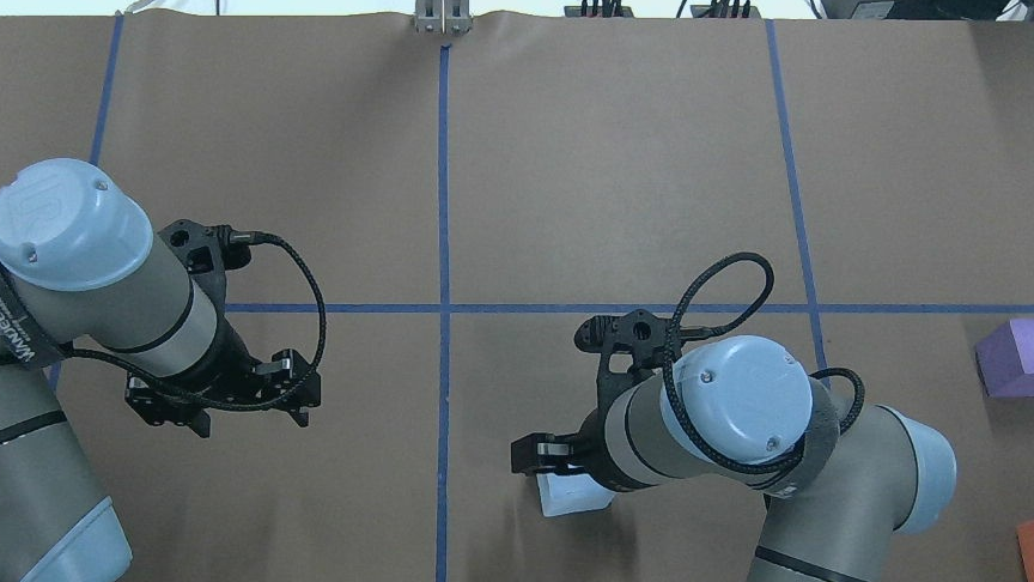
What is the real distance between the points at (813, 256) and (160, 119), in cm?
76.3
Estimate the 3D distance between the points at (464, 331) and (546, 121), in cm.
28.7
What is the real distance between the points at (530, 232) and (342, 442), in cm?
31.5
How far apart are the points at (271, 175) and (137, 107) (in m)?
0.184
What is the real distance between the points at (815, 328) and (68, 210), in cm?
73.6
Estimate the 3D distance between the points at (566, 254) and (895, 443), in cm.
47.7
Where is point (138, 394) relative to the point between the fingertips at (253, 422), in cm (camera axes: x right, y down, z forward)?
-6.9, -2.3, -8.9
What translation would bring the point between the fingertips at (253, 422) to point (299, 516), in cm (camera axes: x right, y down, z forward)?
3.0, 9.3, 6.3
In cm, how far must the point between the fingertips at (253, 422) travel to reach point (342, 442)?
11.8
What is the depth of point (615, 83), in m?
1.015
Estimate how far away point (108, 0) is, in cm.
117.8
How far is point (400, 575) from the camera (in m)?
0.797
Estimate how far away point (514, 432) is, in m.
0.852
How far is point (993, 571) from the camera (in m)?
0.805
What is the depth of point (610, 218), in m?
0.940
